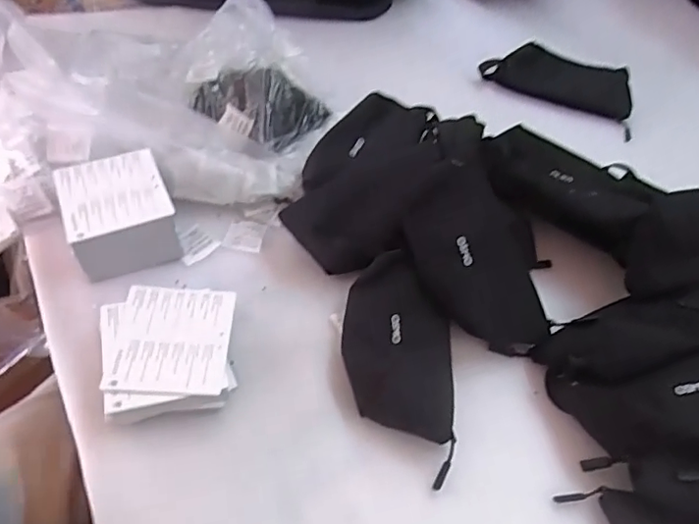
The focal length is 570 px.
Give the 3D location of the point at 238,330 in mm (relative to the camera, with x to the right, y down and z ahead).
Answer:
(-102, 62, 518)

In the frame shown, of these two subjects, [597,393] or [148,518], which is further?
[597,393]

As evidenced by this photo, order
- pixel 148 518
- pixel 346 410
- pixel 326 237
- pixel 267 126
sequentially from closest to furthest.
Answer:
pixel 148 518, pixel 346 410, pixel 326 237, pixel 267 126

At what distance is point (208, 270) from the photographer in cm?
55.8

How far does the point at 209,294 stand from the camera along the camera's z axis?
499 millimetres

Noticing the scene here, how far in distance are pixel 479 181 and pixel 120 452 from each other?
1.267ft

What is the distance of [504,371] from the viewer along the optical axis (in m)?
0.51

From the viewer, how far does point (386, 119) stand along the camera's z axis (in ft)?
2.11

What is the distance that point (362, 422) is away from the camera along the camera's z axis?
1.522ft

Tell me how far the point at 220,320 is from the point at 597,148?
56.9 centimetres

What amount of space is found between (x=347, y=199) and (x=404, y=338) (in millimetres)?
151

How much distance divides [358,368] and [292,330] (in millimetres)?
73

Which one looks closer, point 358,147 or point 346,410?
point 346,410

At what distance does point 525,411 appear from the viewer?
0.49m

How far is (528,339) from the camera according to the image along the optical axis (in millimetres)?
524

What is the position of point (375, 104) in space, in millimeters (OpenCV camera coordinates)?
(30, -180, 648)

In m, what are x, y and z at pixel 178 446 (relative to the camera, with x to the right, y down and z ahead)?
(-0.132, 0.143, 0.438)

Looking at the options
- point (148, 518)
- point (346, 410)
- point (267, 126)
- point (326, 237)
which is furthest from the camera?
point (267, 126)

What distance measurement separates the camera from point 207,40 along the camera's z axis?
0.71 meters

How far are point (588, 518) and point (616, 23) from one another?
29.26 inches

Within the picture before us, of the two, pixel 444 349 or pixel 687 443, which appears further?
pixel 444 349

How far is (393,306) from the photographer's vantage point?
0.51 m

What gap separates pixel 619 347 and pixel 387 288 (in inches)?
7.96
